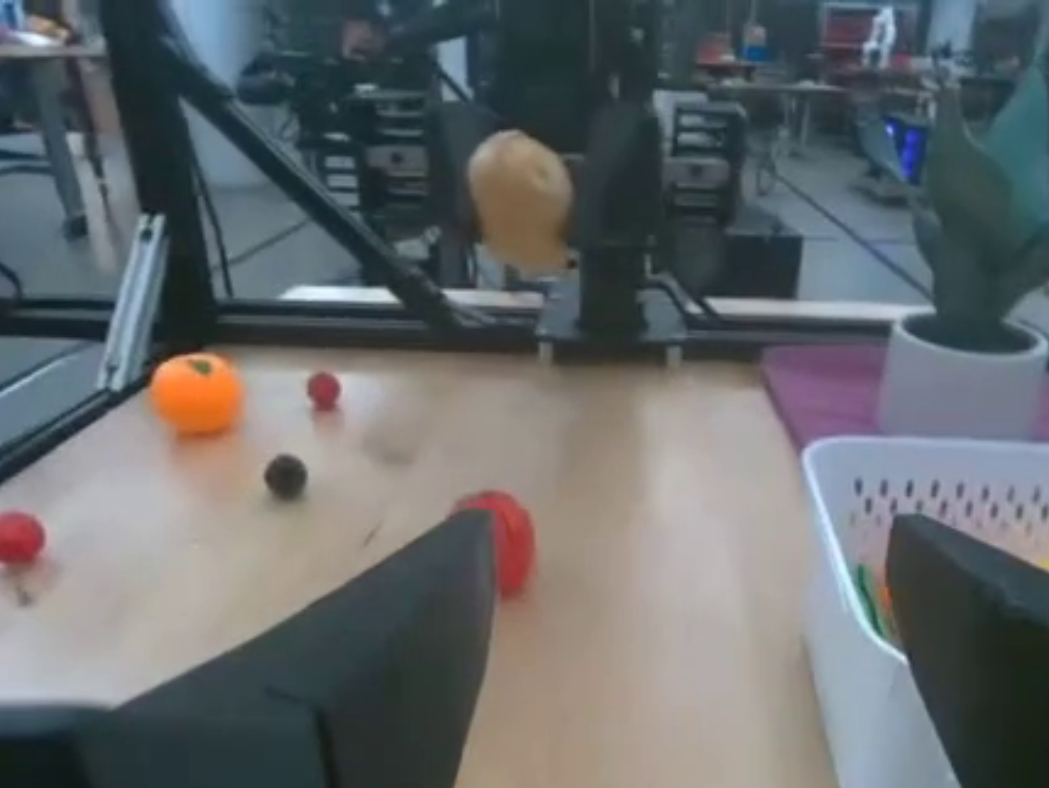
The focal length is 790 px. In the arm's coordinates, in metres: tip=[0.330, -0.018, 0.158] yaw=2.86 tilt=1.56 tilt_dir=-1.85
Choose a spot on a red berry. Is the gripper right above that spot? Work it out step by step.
Red berry: at (13, 537)
Spot straight below the gripper: below the picture
Error right in the picture ≈ -0.304 m
Error up in the picture ≈ 0.244 m
Picture right, in the arm's axes = (cos(yaw), sin(yaw)) = (cos(2.86), sin(2.86)) = (-0.961, 0.278)
Picture up, in the arm's axes = (-sin(yaw), cos(yaw)) = (-0.278, -0.961)
Move = error right × picture right + error up × picture up = -0.304 × (-0.961, 0.278) + 0.244 × (-0.278, -0.961) = (0.224, -0.319) m
New position = tip + move = (0.330, -0.018) + (0.224, -0.319) = (0.554, -0.337) m
Length of the move = √(0.224² + (-0.319)²) = 0.390 m
Lined up (within 0.02 m)? 0.390 ≥ 0.02, so no
